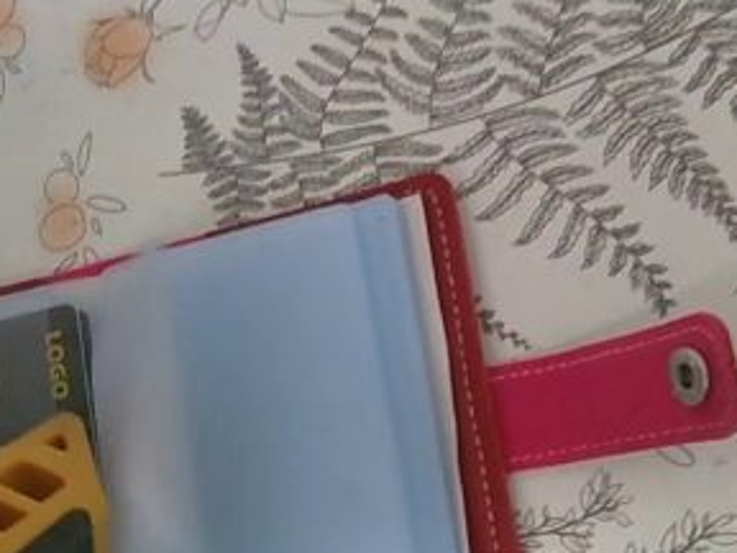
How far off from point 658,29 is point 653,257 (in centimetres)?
4.7

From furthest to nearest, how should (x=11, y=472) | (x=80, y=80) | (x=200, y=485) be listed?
(x=80, y=80) > (x=200, y=485) > (x=11, y=472)

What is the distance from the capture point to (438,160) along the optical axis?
0.215 metres

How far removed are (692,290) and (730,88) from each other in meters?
0.041

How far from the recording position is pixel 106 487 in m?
0.226

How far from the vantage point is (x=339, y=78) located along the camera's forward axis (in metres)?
0.227

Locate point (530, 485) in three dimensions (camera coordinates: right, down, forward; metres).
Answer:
(0.033, 0.042, 0.198)

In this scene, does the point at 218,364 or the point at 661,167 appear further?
the point at 218,364

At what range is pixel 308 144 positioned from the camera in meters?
0.228

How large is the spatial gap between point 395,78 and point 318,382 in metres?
0.068

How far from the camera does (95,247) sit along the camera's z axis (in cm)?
24.5

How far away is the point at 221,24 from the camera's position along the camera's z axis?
0.789 feet

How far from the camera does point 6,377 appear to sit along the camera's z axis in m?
0.238

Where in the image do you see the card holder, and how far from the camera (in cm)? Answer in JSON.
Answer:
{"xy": [464, 449], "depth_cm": 20.1}

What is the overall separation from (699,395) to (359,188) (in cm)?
8.5

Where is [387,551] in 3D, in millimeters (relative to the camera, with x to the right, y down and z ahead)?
(4, 55, 199)

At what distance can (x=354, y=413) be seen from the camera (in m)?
0.206

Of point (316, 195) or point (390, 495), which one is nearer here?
point (390, 495)
